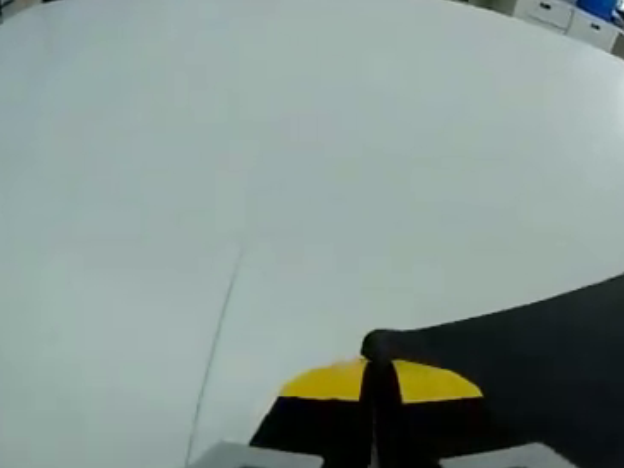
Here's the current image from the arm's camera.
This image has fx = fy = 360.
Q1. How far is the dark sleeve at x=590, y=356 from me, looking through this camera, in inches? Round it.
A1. 5

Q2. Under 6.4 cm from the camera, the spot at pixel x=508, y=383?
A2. no

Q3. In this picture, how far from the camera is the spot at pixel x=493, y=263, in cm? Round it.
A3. 17

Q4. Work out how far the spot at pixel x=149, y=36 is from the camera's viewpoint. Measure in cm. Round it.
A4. 38

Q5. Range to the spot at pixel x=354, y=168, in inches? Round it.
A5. 8

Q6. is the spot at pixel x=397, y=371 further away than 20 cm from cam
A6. no

